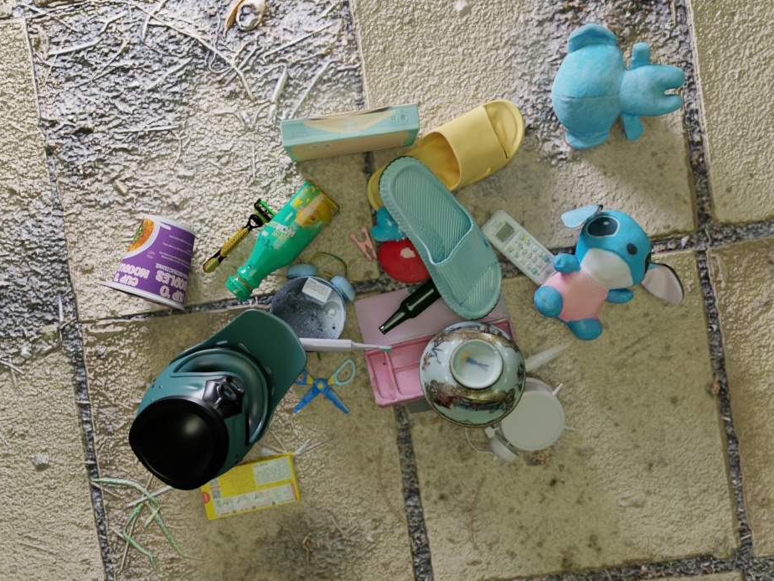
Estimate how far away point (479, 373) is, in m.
1.058
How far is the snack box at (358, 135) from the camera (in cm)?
112.9
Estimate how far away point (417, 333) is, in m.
1.170
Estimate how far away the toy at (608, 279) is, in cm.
114.3
